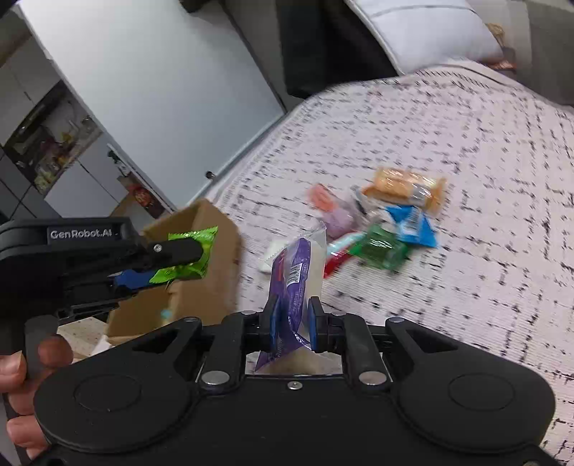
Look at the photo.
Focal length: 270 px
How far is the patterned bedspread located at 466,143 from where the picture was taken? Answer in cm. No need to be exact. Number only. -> 30
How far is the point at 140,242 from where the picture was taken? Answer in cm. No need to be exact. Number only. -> 12
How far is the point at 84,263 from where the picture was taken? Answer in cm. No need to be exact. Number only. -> 10
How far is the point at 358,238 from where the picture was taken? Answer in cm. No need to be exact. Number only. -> 28
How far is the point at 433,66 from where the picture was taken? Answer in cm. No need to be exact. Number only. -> 41
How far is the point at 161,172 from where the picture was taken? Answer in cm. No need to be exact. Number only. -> 123
